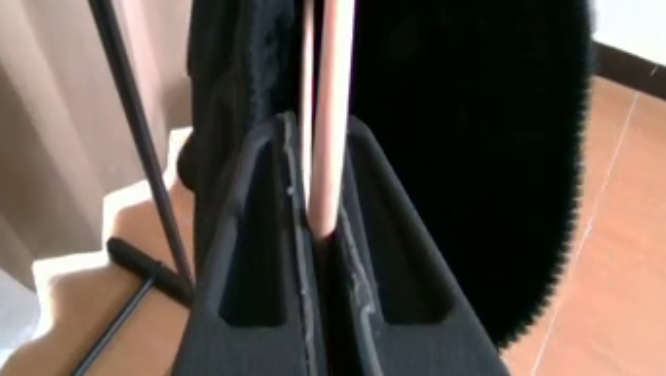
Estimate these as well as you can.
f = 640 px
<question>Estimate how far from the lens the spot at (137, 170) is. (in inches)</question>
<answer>About 49.2 inches.</answer>
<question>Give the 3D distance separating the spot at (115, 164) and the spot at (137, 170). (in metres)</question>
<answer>About 0.051 metres.</answer>
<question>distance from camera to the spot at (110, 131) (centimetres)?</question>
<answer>About 112.6 centimetres.</answer>
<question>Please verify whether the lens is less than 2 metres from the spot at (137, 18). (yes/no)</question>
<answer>Yes.</answer>
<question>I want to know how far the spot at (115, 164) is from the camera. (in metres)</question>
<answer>About 1.211 metres.</answer>
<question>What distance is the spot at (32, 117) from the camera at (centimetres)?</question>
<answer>About 83.4 centimetres.</answer>
